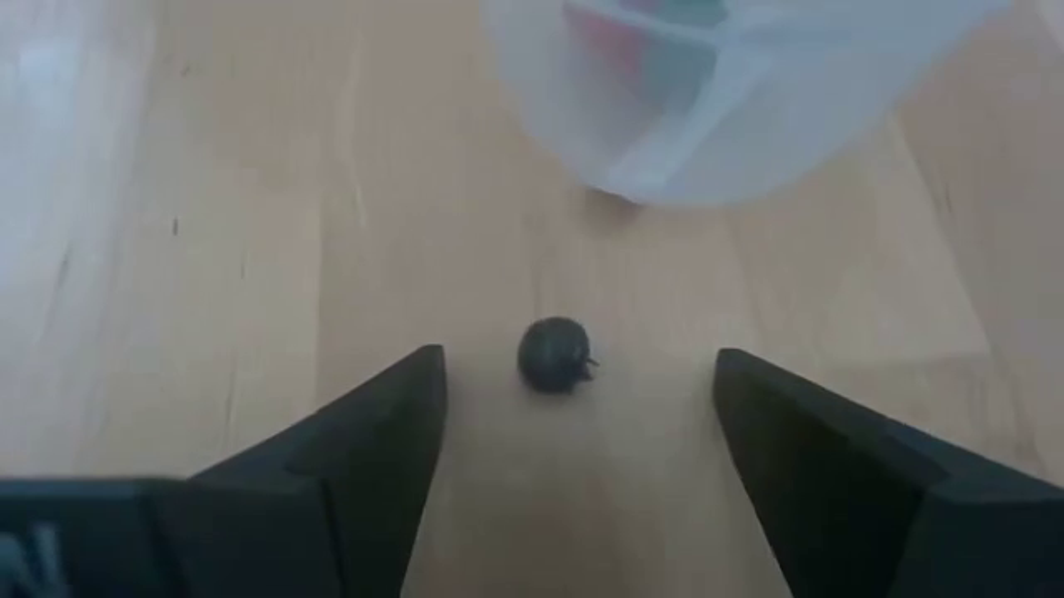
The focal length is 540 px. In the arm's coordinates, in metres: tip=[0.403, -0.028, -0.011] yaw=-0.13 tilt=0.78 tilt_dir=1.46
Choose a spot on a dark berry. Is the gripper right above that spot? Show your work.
Dark berry: pixel (554, 352)
Going straight down, the gripper lands at: (588, 390)
Gap right in the picture ≈ -0.007 m
Gap up in the picture ≈ 0.006 m
Picture right, in the arm's axes = (cos(yaw), sin(yaw)) = (cos(-0.13), sin(-0.13)) = (0.992, -0.130)
Picture up, in the arm's axes = (-sin(yaw), cos(yaw)) = (0.130, 0.992)
Move = gap right * picture right + gap up * picture up = -0.007 * (0.992, -0.130) + 0.006 * (0.130, 0.992) = (-0.006, 0.007) m
Goal = tip + move = (0.403, -0.028) + (-0.006, 0.007) = (0.397, -0.021) m
Distance to move = sqrt((-0.006)^2 + 0.007^2) = 0.009 m
Lined up (within 0.02 m)? 0.009 < 0.02, so yes
